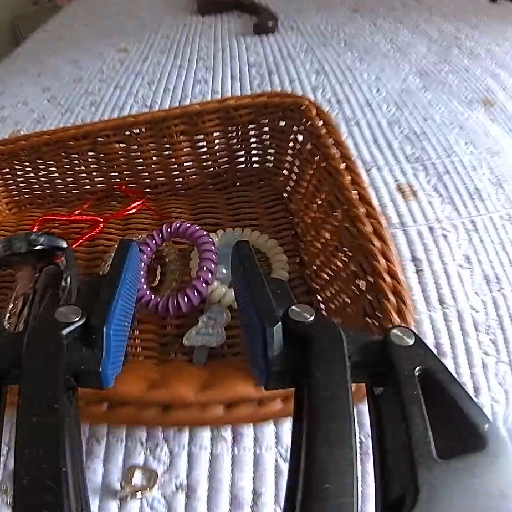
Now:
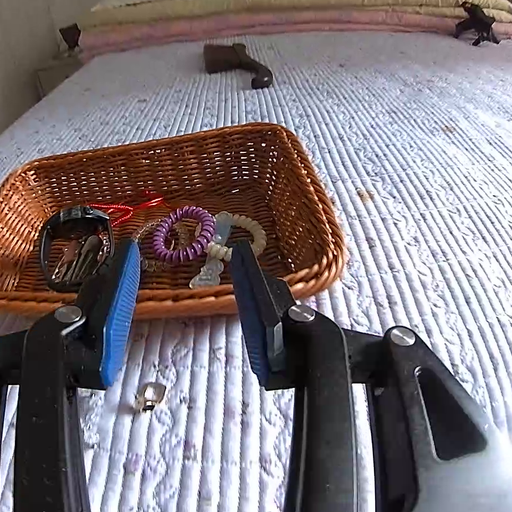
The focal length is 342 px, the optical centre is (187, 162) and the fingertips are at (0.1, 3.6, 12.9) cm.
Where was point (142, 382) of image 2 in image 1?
[127, 463]
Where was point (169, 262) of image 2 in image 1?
[154, 314]
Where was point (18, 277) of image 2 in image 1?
out of view
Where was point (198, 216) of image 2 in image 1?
[193, 239]
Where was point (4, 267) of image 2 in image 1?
out of view
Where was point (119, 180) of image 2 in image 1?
[87, 170]
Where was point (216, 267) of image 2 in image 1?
[221, 316]
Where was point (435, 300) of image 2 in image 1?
[486, 346]
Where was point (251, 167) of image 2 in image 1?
[264, 152]
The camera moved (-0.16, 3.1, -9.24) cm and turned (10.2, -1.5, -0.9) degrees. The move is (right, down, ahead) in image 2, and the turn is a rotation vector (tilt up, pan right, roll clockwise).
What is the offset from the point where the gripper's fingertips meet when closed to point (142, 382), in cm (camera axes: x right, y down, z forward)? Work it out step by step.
Same point in image 1: (127, 463)
Lens distortion: too large to triangulate
Depth by eye ≈ 18.6 cm
Right of the camera ≈ -2.9 cm
Down from the camera ≈ 14.2 cm
From the fingertips = (right, down, depth) − fingertips = (-2.9, 14.2, 18.6) − (0.1, 3.6, 12.9) = (-3.0, 10.6, 5.7) cm
Would closing now pinch that exact spot? no
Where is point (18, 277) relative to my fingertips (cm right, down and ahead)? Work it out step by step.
Same point in image 1: out of view, so can't triangulate
Depth by eye ≈ 27.0 cm
Right of the camera ≈ -15.3 cm
Down from the camera ≈ 10.4 cm
From the fingertips = (right, down, depth) − fingertips = (-15.3, 10.4, 27.0) − (0.1, 3.6, 12.9) = (-15.4, 6.8, 14.1) cm
Would closing now pinch that exact spot? no
